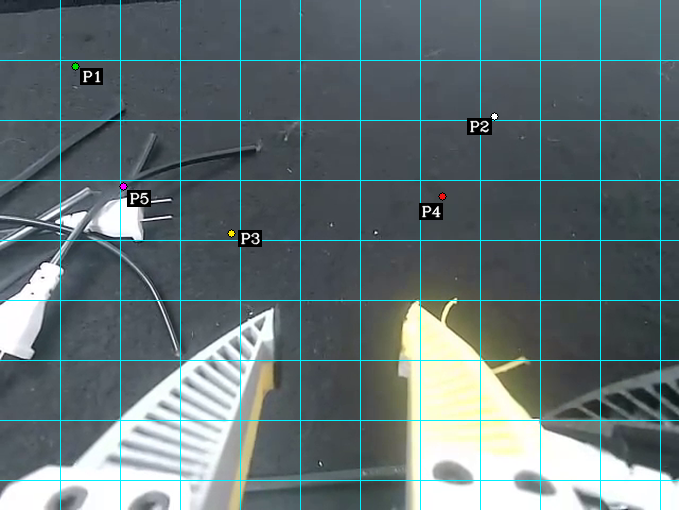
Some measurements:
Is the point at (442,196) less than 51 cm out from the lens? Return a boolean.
True

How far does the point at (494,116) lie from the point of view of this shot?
31 cm.

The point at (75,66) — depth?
32 cm.

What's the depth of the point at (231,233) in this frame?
24 cm.

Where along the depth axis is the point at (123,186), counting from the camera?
25 cm.

